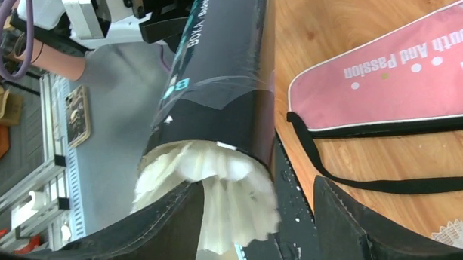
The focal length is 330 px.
Question: Which of the black strap at <423, 186> or the black tube at <216, 102> would a ball rolled straight from the camera at constant speed hit first, if aimed at each in turn?
Answer: the black tube

Question: To keep a napkin apart from the pink cover at <402, 79>, which side of the photo, right or left, should it be placed on?
Answer: left

Question: If a portrait-mode effect kept the foreground crisp and blurred the background, which of the black strap at <423, 186> or the black tube at <216, 102> would end up blurrier?
Answer: the black strap

Question: Suppose a hand passes sideways just in front of the lens, blocking the shuttlecock at <241, 220> earlier than the black strap at <423, 186>. From which side, right or left, did it enter?
Answer: left

Question: Which would a vertical shutter slit moving right-to-left across the frame expose first, the black tube at <216, 102> or the black strap at <423, 186>?
Answer: the black strap

Question: If the robot collected items in top-down order as shown in the photo, which of the black tube at <216, 102> or the black strap at <423, 186> would be collected later?
Answer: the black strap

